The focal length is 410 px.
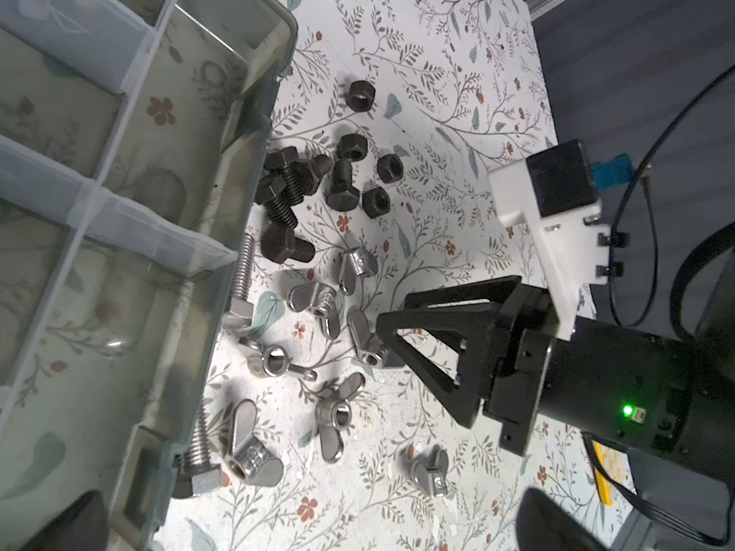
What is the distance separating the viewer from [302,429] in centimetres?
25.8

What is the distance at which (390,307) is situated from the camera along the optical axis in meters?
0.337

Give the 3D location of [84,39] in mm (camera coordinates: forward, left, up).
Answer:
(173, 129, 101)

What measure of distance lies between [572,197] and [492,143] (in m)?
0.315

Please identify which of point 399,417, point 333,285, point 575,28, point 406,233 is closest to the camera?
point 333,285

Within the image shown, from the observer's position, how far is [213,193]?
0.235 metres

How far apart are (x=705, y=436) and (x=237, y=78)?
309 millimetres

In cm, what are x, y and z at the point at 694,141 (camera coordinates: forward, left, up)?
(60.1, -41.7, 16.2)

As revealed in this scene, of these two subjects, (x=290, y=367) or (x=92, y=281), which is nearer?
(x=92, y=281)

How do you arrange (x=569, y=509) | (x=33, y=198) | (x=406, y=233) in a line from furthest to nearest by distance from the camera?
(x=569, y=509), (x=406, y=233), (x=33, y=198)

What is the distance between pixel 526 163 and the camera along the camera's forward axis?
22.2 cm

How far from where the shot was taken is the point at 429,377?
261mm

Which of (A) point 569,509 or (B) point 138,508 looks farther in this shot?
(A) point 569,509

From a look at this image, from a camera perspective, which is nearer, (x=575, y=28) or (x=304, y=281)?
(x=304, y=281)

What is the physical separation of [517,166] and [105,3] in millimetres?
201

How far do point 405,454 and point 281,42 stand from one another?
0.282 meters

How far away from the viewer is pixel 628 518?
24.13 inches

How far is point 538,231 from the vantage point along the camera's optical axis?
22.3 cm

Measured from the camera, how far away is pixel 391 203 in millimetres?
359

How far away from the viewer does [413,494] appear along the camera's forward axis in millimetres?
321

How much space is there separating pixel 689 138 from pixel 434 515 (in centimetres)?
56.8

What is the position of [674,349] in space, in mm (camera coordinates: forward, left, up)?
(235, -154, -36)

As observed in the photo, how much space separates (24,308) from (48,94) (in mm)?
97
